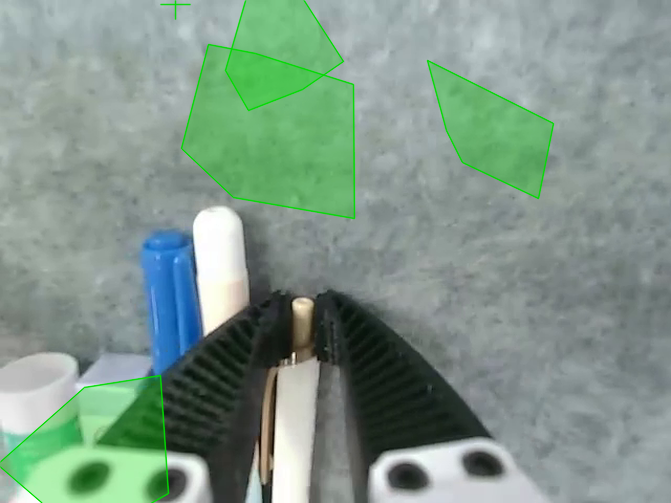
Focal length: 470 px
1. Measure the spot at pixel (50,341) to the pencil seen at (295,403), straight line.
around 70 millimeters
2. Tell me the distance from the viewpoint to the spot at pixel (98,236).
around 118 millimeters
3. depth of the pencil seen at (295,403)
around 119 millimeters
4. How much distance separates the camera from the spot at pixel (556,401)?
around 118 millimeters
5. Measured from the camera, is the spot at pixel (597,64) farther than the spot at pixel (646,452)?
no
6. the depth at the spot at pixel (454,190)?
around 103 millimeters
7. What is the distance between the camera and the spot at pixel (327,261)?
around 113 millimeters
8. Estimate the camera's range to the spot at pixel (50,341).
around 131 millimeters
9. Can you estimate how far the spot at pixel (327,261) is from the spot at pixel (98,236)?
around 57 millimeters
